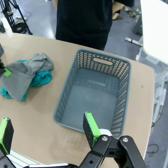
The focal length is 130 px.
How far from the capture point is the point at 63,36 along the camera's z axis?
72.3cm

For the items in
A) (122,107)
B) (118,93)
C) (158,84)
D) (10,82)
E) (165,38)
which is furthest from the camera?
(158,84)

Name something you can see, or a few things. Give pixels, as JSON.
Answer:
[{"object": "grey basket", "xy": [68, 87]}]

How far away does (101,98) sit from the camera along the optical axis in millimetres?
524

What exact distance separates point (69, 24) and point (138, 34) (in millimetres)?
1830

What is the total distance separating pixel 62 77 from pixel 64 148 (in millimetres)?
302

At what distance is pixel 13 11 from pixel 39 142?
285.4 cm

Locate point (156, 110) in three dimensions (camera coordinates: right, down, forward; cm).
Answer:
(89.1, 31.5, 136.4)

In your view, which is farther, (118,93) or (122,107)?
(118,93)

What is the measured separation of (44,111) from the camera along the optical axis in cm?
49.1

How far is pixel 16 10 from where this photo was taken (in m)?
2.173

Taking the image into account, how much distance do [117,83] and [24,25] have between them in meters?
2.059

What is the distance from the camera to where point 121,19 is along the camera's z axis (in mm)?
2165

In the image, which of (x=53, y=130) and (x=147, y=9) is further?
(x=147, y=9)

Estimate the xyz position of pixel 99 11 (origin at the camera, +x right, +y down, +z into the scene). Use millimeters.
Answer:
(82, -354, 550)

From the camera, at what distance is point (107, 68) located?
21.26 inches

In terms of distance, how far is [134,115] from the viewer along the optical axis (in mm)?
501

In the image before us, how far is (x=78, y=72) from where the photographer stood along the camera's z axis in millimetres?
573
